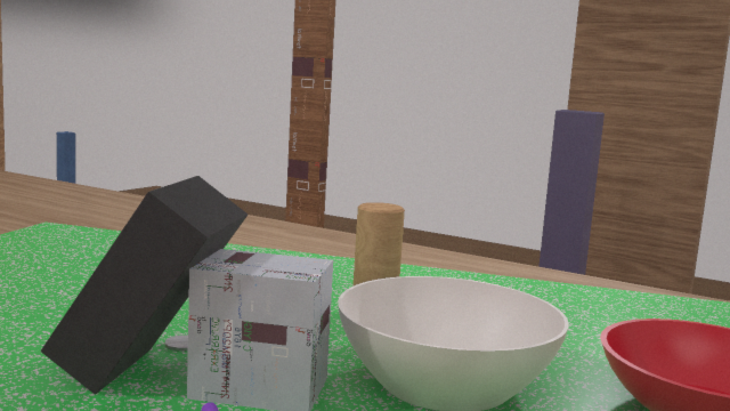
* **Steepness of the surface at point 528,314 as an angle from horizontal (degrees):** 69
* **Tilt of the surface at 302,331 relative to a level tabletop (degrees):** 90
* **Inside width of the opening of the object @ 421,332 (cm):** 11
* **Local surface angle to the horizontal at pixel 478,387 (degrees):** 57
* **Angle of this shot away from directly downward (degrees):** 80
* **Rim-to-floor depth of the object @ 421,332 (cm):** 4
